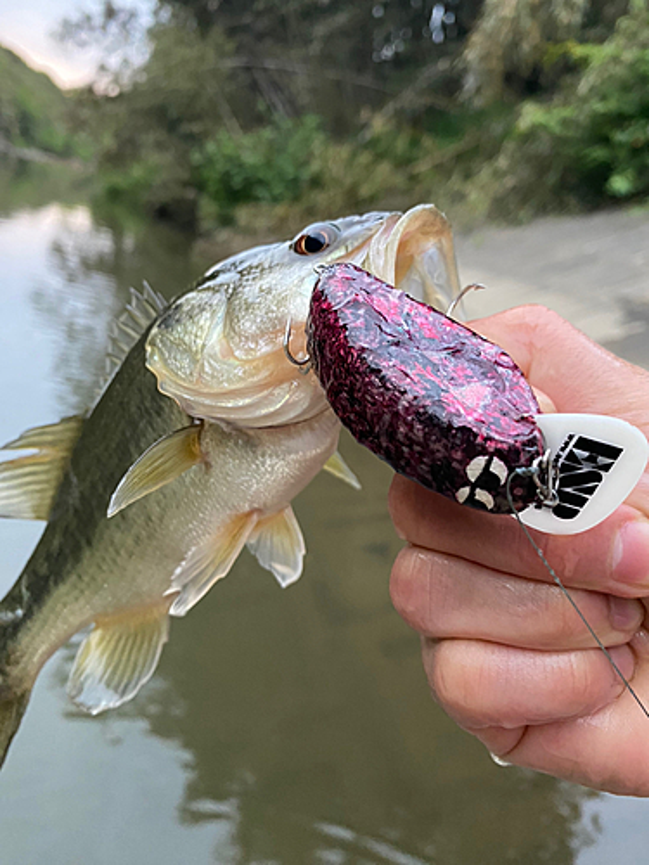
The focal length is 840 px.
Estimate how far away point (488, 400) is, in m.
0.162
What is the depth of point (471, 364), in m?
0.166
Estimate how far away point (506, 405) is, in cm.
16.2
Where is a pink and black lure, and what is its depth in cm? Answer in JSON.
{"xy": [424, 391], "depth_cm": 16.2}
